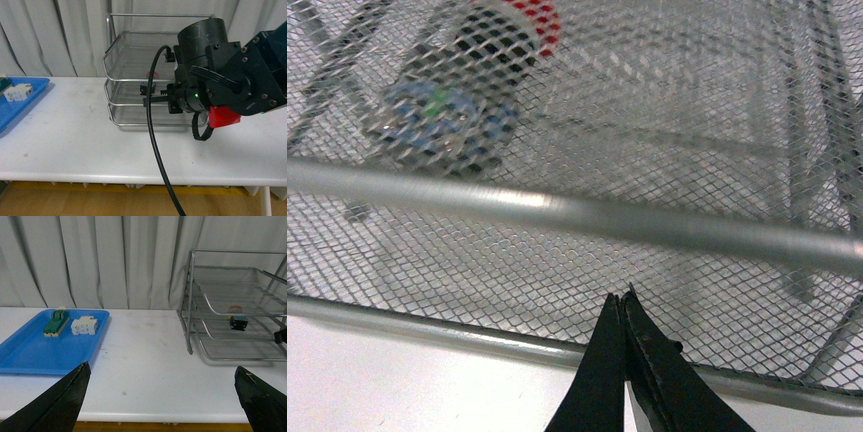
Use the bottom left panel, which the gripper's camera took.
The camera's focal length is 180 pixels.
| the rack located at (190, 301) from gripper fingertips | 410 mm |
